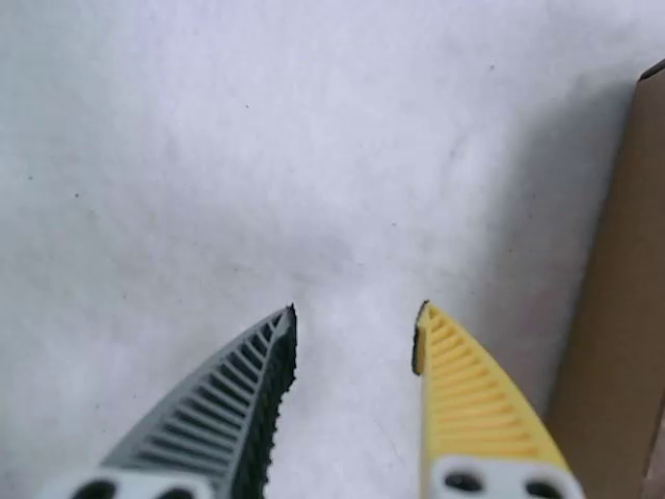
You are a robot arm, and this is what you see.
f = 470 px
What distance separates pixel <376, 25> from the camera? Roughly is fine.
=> 154 mm.
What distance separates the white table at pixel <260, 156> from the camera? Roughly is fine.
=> 155 mm.
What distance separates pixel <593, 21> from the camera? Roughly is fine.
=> 153 mm.
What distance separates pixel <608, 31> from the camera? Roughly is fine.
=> 153 mm.
